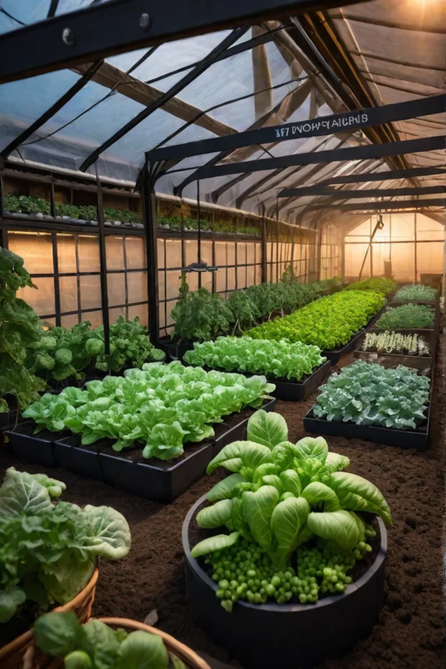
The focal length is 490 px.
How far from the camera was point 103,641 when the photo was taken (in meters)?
1.35

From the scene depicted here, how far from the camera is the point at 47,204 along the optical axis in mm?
5117

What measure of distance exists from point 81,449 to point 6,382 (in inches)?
25.1

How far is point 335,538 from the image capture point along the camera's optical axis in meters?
1.78

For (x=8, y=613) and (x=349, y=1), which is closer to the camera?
(x=8, y=613)

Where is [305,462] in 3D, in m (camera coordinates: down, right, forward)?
(0.56, 0.36, 2.17)

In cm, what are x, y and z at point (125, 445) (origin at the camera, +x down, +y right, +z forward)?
(69, -61, 305)

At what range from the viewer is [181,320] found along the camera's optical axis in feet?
21.0

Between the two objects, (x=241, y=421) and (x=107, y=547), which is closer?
(x=107, y=547)

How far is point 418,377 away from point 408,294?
8525 millimetres

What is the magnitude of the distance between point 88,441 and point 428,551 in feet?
6.71

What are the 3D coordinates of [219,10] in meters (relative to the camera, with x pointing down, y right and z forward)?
(-1.19, -0.01, 1.82)

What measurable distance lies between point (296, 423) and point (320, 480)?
6.80ft

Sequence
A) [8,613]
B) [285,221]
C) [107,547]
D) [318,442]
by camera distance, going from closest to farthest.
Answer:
[8,613]
[107,547]
[318,442]
[285,221]

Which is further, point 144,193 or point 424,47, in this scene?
point 144,193

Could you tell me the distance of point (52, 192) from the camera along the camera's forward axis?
5195 mm

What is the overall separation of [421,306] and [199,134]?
585 cm

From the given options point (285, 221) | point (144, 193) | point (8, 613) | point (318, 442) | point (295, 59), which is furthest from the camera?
point (285, 221)

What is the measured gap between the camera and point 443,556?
230 centimetres

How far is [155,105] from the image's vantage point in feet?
16.4

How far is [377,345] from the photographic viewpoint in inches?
254

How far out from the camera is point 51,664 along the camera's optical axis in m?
1.36

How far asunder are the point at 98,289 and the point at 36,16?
3.46 m
